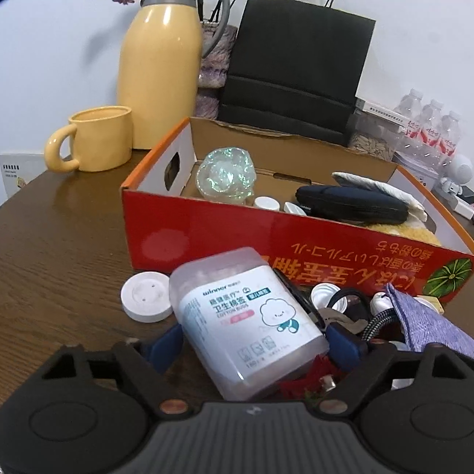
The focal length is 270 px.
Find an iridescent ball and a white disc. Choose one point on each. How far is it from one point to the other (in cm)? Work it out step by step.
Iridescent ball: at (225, 175), depth ≈ 25.1 cm
White disc: at (146, 297), depth ≈ 17.3 cm
Offset across the image ≈ 11.7 cm
Depth offset = 25.1 − 17.3 = 7.8 cm
Straight-line distance = √(offset across the image² + depth offset²) = √(11.7² + 7.8²) = 14.1 cm
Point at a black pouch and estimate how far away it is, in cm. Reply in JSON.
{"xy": [352, 204], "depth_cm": 22.4}
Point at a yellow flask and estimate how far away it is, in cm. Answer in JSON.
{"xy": [159, 72], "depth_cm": 30.7}
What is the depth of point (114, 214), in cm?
24.8
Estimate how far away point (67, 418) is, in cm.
4.6
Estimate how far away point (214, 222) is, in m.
0.17
